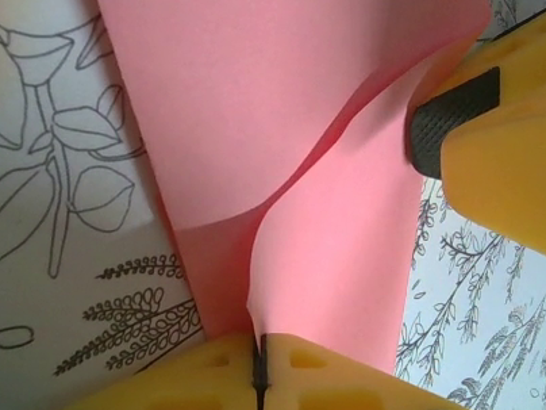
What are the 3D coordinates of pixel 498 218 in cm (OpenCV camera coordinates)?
(3.9, 0.2, 9.3)

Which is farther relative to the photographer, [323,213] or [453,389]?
[453,389]

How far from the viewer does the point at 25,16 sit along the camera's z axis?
0.191 feet

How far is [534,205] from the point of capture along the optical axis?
0.286 feet

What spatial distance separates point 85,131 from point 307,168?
1.73 inches

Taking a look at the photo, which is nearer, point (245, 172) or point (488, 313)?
point (245, 172)

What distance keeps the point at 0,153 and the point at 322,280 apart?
0.067 meters

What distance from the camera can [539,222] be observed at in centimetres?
8.8

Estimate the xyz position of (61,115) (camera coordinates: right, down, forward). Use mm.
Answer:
(-26, -11, 64)

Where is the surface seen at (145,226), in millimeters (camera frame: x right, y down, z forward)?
(-19, 3, 77)

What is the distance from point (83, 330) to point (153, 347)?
1.3 centimetres

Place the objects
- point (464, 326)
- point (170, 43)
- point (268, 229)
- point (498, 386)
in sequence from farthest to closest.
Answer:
point (498, 386) > point (464, 326) > point (268, 229) > point (170, 43)

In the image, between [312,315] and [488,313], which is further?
[488,313]

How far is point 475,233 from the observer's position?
6.26 inches

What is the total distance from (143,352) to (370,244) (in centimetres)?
5.7

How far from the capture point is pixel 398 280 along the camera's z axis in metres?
0.129

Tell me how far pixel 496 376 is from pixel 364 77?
0.465 feet

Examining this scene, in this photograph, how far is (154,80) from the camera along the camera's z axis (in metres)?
0.072

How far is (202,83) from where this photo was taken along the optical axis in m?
0.078

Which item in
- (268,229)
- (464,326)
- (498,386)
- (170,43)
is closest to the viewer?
(170,43)

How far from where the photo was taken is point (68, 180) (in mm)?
66

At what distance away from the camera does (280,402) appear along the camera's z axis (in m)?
0.068
